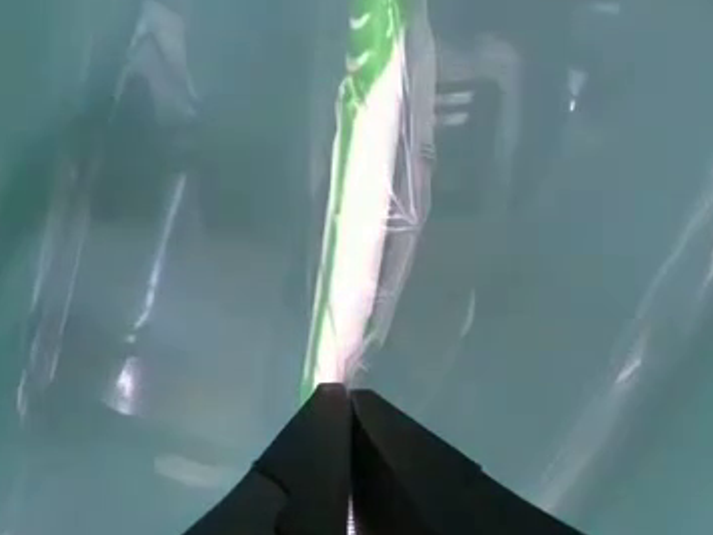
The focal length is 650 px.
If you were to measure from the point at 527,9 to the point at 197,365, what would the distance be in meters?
0.109

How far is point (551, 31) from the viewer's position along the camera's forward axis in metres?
0.142

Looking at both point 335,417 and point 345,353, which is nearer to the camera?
point 335,417

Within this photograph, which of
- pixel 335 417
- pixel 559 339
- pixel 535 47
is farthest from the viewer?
pixel 559 339

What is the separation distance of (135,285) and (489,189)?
0.085 meters

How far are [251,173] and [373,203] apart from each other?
2.8 cm

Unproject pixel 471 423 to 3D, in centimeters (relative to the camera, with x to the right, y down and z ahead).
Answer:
(2.9, 4.1, 17.0)

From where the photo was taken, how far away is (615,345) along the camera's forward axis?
167 mm

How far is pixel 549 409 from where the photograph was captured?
0.562 feet

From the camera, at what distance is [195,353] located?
15.7 centimetres

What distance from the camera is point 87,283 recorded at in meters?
0.148

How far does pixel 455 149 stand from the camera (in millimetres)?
149

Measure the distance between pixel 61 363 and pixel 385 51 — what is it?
0.348 feet

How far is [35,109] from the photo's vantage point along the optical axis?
133mm

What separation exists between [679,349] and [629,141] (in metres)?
0.054

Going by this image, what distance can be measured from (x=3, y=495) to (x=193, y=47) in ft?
0.413

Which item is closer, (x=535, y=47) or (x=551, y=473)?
(x=535, y=47)

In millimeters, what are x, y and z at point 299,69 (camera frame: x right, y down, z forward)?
(-12, -42, 139)

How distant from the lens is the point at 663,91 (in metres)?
0.149

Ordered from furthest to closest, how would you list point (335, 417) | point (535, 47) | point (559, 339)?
point (559, 339) → point (535, 47) → point (335, 417)

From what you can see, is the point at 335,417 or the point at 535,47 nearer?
the point at 335,417

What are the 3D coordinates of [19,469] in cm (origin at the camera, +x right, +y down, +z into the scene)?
(-8.9, 5.3, 16.0)

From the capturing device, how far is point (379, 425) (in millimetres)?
89
